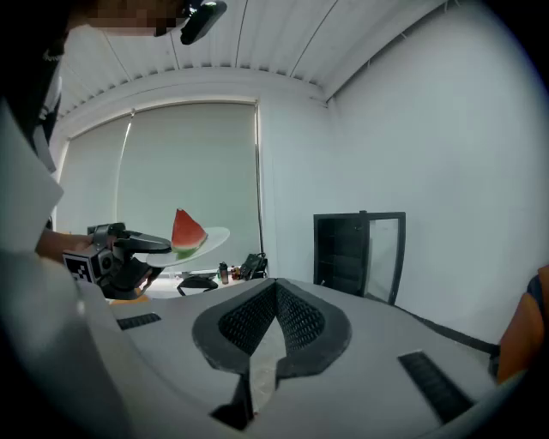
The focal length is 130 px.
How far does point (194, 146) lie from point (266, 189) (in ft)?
3.252

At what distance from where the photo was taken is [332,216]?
2.838ft

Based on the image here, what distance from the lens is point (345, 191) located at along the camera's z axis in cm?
147.8

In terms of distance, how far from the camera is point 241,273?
4.070 feet

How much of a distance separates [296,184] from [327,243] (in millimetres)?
684

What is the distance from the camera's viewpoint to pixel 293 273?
52.70 inches

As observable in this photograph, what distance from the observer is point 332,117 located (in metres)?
1.476

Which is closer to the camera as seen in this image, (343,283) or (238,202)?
(343,283)

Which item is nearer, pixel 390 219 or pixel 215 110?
pixel 390 219

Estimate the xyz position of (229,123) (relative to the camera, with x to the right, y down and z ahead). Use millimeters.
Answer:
(-551, -1129, 1325)

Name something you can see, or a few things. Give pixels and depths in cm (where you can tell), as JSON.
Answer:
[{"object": "wedge", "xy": [187, 231], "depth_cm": 17.8}, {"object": "plate", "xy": [214, 238]}, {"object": "small black fridge", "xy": [359, 252]}]

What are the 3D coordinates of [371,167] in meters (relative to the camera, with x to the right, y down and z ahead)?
(1.020, -0.522, 1.134)

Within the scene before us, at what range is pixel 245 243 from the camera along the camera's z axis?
1415 mm

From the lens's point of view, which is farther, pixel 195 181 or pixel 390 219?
pixel 195 181

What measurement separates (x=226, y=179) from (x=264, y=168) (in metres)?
0.449

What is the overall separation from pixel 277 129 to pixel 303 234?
1.210 meters

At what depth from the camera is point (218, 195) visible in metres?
1.326

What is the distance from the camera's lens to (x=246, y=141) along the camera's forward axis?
1391 mm
